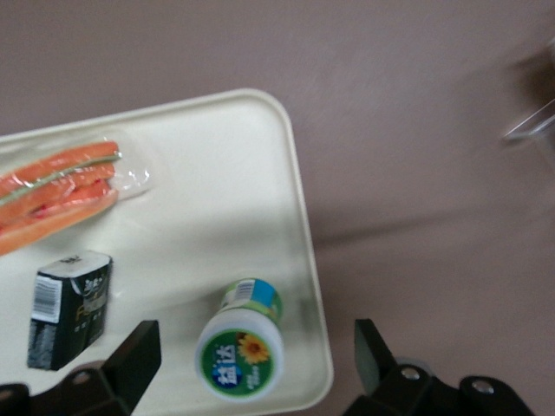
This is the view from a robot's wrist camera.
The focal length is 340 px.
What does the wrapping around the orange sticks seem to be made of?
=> It seems to be made of clear plastic.
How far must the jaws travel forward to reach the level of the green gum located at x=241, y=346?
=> Around 4.0 centimeters to go.
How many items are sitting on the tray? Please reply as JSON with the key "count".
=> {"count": 3}
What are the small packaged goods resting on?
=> A cream-white tray
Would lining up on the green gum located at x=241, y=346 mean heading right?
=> No.
